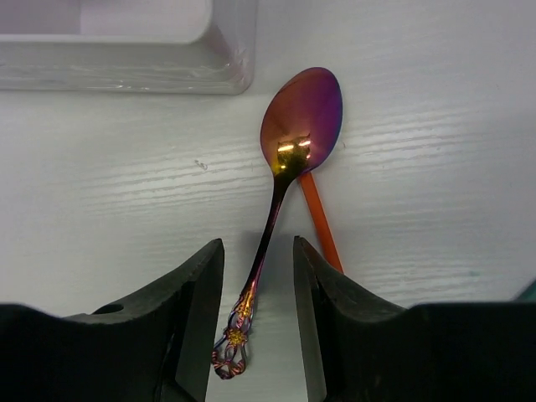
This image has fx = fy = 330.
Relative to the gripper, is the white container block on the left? Yes.
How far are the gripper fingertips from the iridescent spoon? The distance from the fingertips to the iridescent spoon is 0.056 m.
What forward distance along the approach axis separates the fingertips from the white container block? Only counting the approach direction, the white container block is forward of the fingertip plane by 0.019 m.
